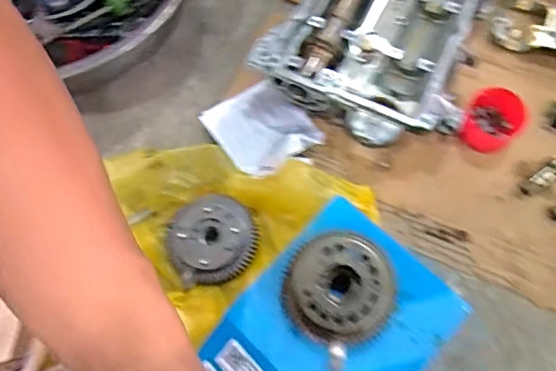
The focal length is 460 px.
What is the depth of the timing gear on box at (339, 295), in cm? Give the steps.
Edges: (281, 288), (396, 288)
Real size ≈ 9.6 cm
Apparent size = 396 - 281 = 115 px
Distance = focal length × real size / apparent size = 460 × 9.6 / 115 = 38.4 cm
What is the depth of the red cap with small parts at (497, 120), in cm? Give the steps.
Edges: (509, 89), (475, 151)
Real size ≈ 8.2 cm
Apparent size = √((509 - 475)² + (151 - 89)²) = 71 px
Distance = focal length × real size / apparent size = 460 × 8.2 / 71 = 53.1 cm
